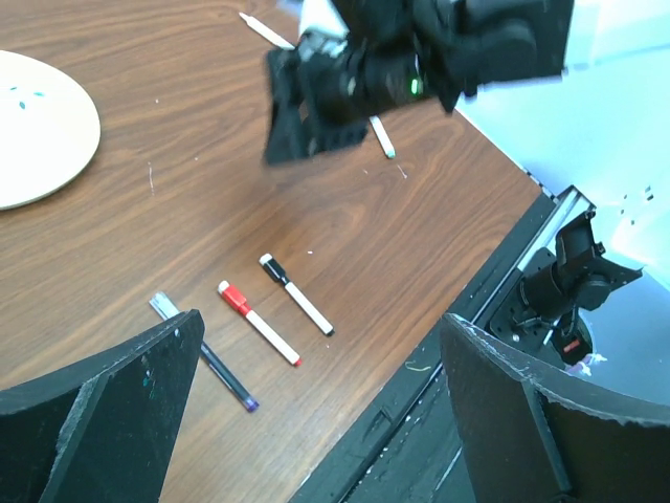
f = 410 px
In the frame, are the jaws right or left of the red-capped pen @ [228, 292]? -> right
Should the gripper move to the right or to the left in order to line up with the black-tipped white pen @ [275, 271]? -> left
do the fingertips overshoot the red-capped pen @ [228, 292] when the gripper goes 0.3 metres forward? -> yes
